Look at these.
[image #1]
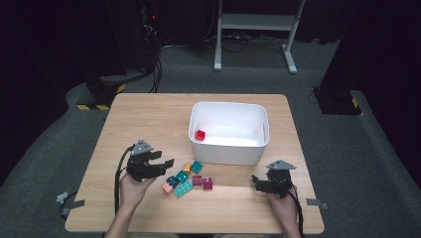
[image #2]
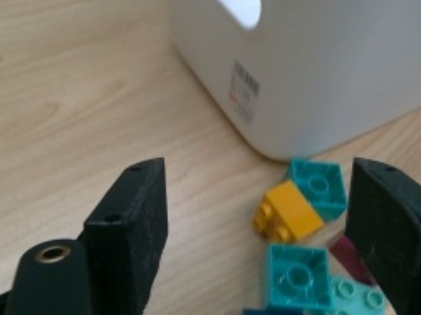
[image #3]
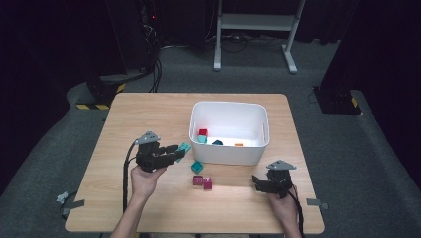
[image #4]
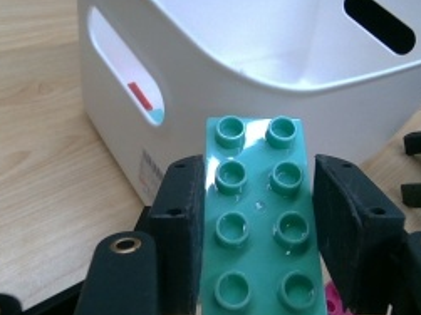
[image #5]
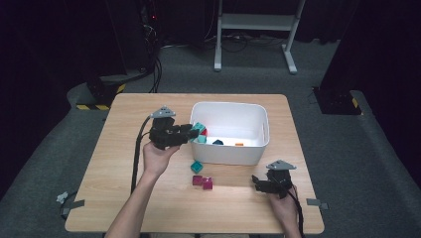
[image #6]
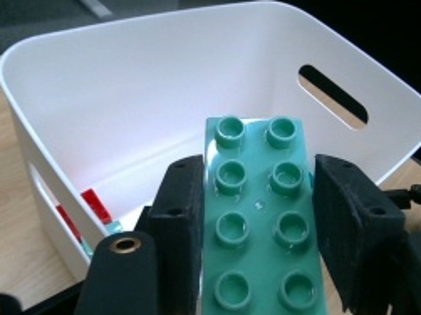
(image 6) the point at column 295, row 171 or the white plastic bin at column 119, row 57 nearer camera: The point at column 295, row 171
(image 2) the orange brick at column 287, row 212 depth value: 0.193 m
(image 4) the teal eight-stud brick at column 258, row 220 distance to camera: 0.103 m
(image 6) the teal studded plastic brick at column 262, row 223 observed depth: 0.103 m
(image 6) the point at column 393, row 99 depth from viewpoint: 0.292 m
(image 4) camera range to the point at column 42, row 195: 0.242 m
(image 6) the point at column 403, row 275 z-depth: 0.068 m
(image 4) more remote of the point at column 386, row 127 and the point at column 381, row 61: The point at column 381, row 61
